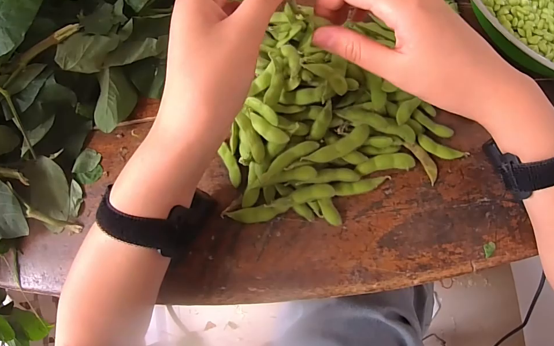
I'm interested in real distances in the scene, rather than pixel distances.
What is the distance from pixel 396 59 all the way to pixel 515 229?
7.52 inches

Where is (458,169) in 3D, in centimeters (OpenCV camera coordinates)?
(15.6, -0.1, 27.9)

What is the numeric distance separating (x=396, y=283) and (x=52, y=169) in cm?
35.1

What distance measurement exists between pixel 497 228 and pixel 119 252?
29.3 centimetres

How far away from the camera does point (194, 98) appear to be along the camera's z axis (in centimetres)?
18.6

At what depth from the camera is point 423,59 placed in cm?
18.3

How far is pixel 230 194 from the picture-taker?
303 millimetres

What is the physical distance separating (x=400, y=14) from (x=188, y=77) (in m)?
0.122

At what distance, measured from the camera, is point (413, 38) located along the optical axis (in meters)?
0.177

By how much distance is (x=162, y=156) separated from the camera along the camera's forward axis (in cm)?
19.3

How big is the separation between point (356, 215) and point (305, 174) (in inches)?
2.17

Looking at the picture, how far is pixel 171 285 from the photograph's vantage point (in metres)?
0.292

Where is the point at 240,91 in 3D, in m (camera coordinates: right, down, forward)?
(-0.021, -0.045, 0.195)

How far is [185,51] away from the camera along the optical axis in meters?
0.184

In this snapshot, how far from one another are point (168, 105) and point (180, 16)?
5.2 centimetres

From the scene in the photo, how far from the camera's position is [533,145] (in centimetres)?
18.4

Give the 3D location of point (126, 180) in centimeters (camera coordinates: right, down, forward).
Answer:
(-9.2, 0.6, 20.3)

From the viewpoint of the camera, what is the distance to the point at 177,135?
190mm
